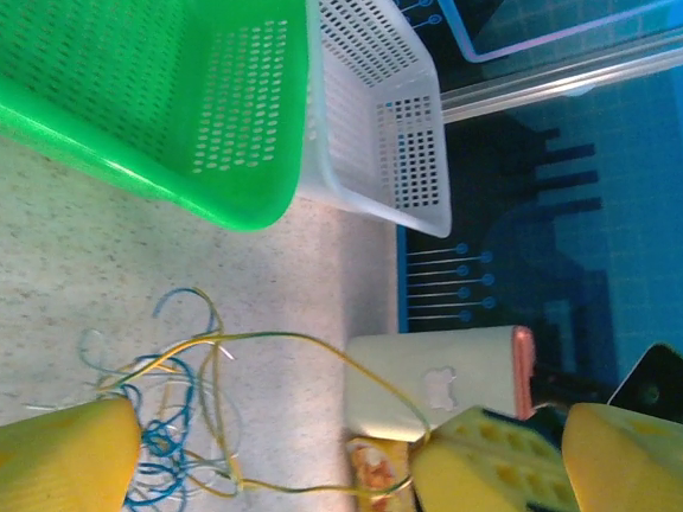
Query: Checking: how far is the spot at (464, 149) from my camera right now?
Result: 79.6 centimetres
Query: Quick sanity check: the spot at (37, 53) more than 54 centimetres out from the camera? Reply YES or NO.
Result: NO
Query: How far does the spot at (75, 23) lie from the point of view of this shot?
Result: 29.7 centimetres
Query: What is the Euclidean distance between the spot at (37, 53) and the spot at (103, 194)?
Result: 9.0 centimetres
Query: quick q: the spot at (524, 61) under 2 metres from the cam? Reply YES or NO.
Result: YES
